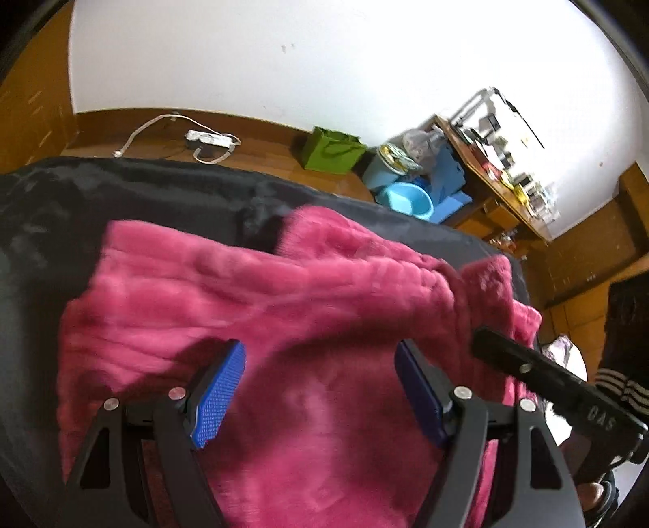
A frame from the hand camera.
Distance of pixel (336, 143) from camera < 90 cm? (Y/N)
N
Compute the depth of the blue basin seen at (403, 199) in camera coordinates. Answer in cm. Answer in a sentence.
Seen from the camera, the blue basin seen at (403, 199) lies at a depth of 147.4 cm.
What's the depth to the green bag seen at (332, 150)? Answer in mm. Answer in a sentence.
In this image, the depth of the green bag seen at (332, 150) is roughly 1317 mm.
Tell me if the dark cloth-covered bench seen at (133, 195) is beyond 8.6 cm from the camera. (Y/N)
Y
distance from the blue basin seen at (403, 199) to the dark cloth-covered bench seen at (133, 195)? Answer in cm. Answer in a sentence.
A string stretched from the blue basin seen at (403, 199) to the dark cloth-covered bench seen at (133, 195) would measure 153.4 cm.
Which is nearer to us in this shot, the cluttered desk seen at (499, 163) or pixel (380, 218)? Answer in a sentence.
Between the cluttered desk seen at (499, 163) and pixel (380, 218), the one closer to the camera is pixel (380, 218).
